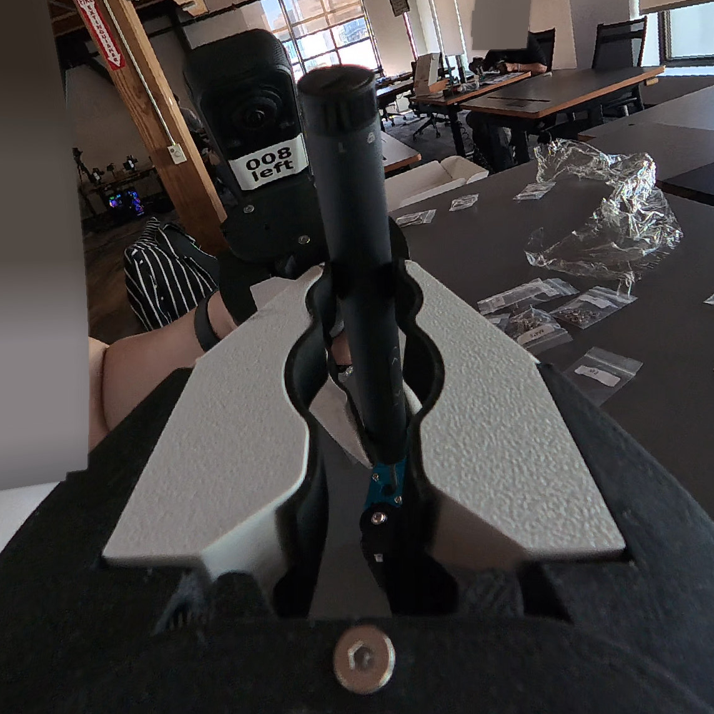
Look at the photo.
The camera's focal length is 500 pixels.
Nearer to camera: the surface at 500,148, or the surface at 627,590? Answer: The surface at 627,590
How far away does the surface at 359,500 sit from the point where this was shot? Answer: 33.2 cm
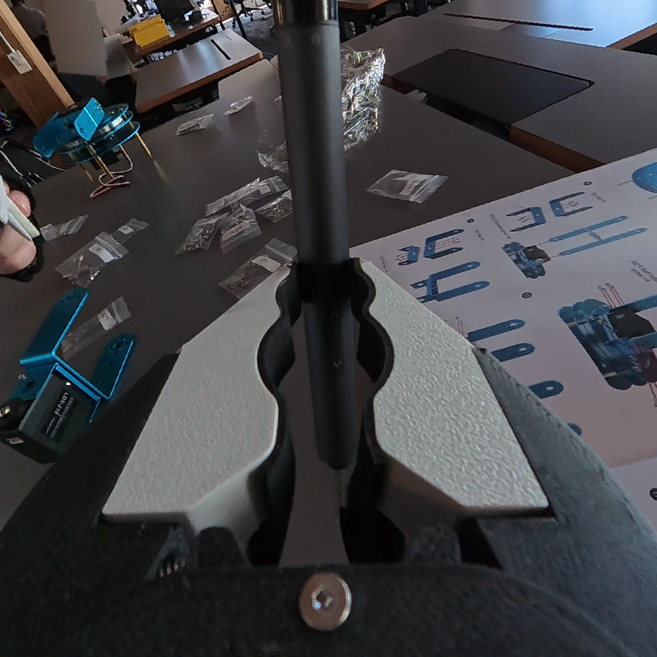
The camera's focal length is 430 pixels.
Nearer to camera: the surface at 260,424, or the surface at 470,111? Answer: The surface at 260,424
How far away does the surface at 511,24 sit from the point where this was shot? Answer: 163.3 cm
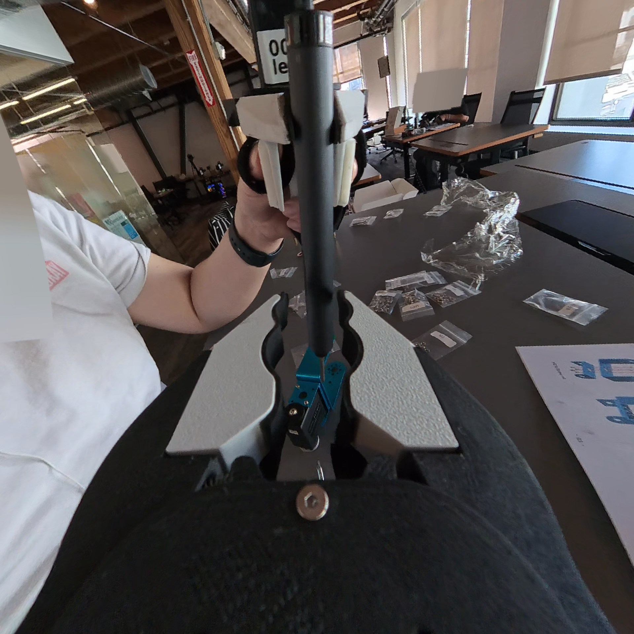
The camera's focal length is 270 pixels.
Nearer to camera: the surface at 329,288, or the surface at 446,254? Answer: The surface at 329,288
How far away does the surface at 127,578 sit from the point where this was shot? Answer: 4.1 cm
